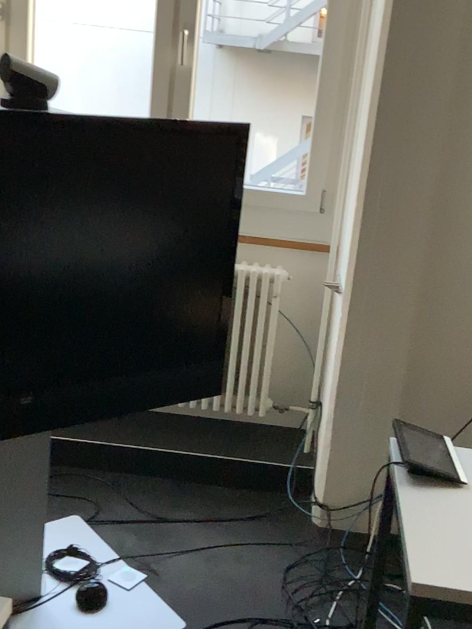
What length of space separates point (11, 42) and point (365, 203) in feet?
4.92

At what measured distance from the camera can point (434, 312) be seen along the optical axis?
111 inches

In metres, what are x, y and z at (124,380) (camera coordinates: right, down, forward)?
(-0.31, 0.19, 2.42)

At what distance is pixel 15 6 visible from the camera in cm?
314

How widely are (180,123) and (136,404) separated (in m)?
0.81

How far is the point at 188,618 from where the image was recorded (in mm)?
2517

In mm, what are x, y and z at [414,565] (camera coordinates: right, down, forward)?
(329, 463, 1589)

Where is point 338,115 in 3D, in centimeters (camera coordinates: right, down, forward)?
(37, -73, 312)

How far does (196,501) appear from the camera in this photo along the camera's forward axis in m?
3.14

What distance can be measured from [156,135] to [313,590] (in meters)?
1.47

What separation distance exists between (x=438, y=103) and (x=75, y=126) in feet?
3.77

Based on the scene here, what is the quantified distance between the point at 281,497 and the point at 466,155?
1.41 meters

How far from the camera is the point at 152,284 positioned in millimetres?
2386

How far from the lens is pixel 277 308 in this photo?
3.34 metres

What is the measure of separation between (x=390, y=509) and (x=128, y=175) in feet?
3.58

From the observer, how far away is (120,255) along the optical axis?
2.29 meters

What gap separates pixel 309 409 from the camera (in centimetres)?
348

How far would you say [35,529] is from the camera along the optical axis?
2.41 m
